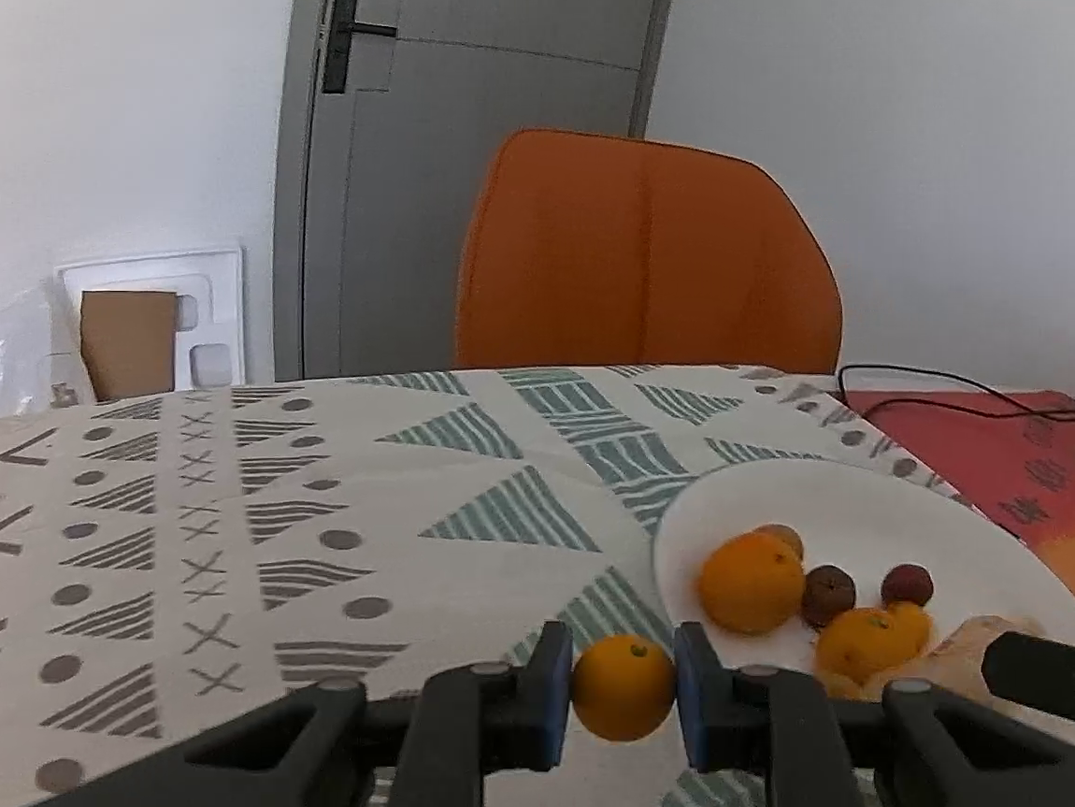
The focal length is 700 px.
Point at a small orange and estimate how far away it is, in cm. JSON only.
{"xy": [625, 674], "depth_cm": 12.7}
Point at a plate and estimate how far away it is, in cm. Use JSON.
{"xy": [854, 518], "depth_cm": 33.5}
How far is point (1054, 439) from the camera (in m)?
0.59
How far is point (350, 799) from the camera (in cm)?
7.9
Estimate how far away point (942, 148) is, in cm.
89.2
